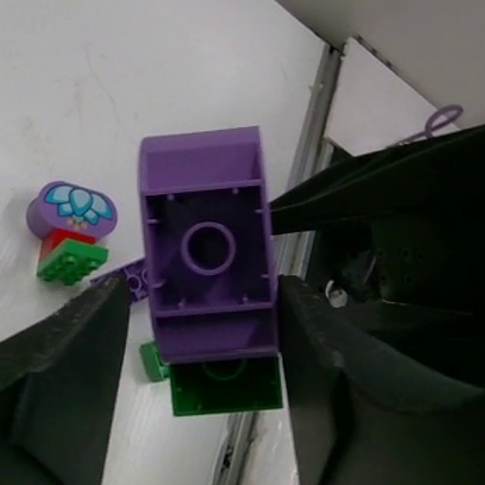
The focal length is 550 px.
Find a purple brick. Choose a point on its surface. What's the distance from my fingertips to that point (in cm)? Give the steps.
Where the fingertips would meet: pixel (197, 285), depth ≈ 14.9 cm
Purple brick: pixel (204, 197), depth ≈ 13.7 cm
Ahead = object depth − fingertip depth = 13.7 − 14.9 = -1.2 cm
Right of the fingertips ≈ 0.2 cm
Down from the fingertips ≈ -2.3 cm
Distance = √(ahead² + right² + down²) = √((-1.2)² + 0.2² + (-2.3)²) = 2.6 cm
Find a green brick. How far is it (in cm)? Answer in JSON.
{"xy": [70, 260], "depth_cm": 36.9}
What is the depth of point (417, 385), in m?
0.07
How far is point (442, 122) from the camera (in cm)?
80.3
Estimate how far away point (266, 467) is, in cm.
46.6
